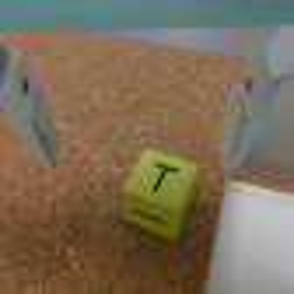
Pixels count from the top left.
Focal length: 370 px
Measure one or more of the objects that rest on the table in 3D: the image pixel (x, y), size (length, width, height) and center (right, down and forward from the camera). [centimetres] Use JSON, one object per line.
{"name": "yellow letter cube", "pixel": [159, 190], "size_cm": [3.6, 3.4, 3.4], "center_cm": [0.9, 2.9, 22.1]}

